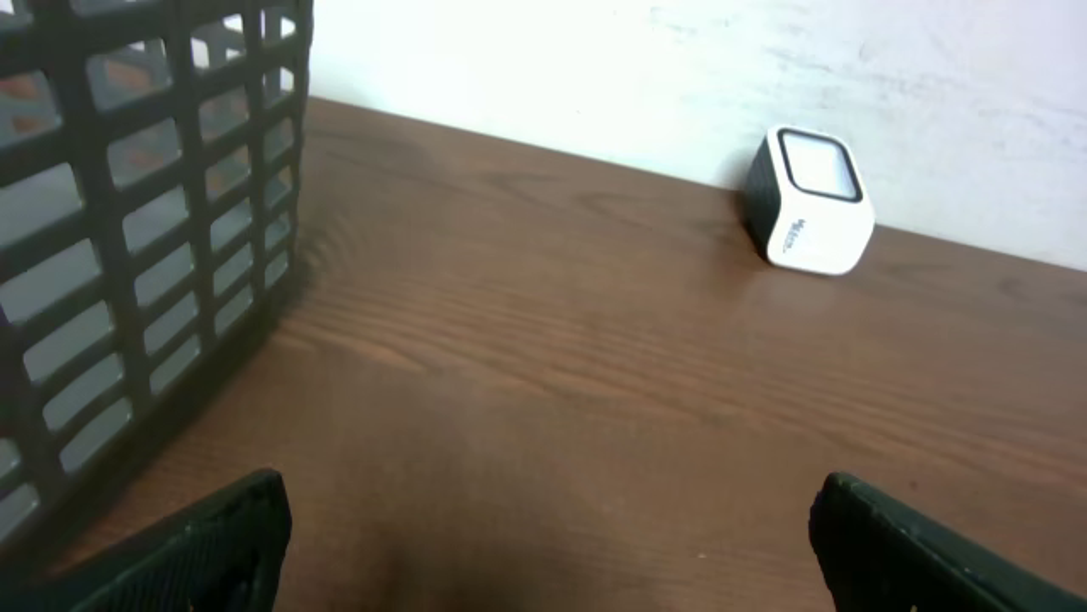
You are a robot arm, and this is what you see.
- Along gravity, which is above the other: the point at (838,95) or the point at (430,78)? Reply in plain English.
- Of the point at (838,95) and the point at (430,78), the point at (838,95) is higher.
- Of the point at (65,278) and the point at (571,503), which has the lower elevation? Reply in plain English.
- Of the point at (65,278) and the point at (571,503), the point at (571,503) is lower.
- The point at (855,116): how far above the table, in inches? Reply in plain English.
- The point at (855,116) is 4 inches above the table.
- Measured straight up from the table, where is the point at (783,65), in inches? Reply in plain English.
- The point at (783,65) is 5 inches above the table.
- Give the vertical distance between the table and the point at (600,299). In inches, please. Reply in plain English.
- The point at (600,299) is 0 inches above the table.
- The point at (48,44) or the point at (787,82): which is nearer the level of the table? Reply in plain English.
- Of the point at (48,44) and the point at (787,82), the point at (787,82) is lower.
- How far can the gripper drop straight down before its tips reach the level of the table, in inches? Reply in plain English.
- The fingertips are 6 inches off the table.
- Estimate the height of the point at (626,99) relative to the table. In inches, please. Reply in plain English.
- Measured up from the table, the point at (626,99) is at 3 inches.
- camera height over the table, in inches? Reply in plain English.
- The lens's height over the table is 9 inches.
